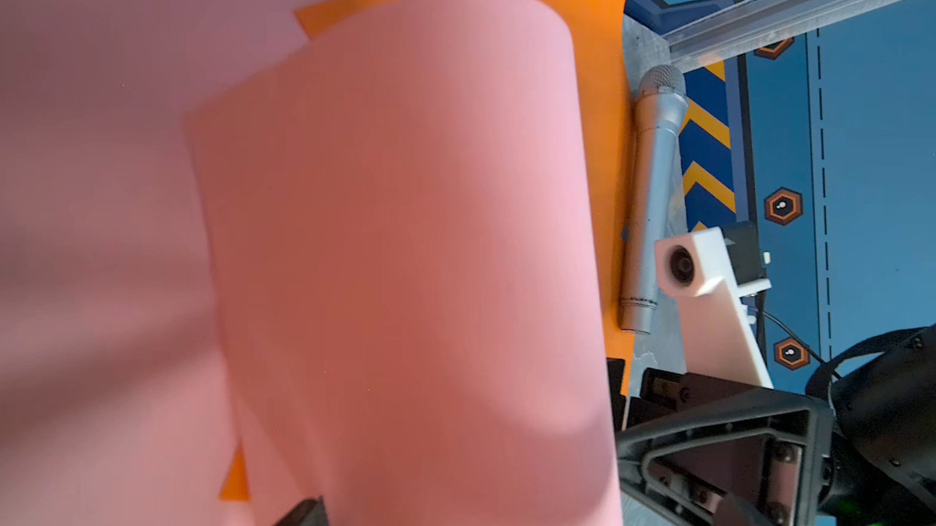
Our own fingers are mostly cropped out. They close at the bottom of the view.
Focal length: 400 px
Ignoring sideways offset, the silver microphone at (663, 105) is ahead of the fingertips along the tool axis by 33 cm.
Lining up the fingers on the silver microphone means moving them 13 cm to the right and 6 cm up.
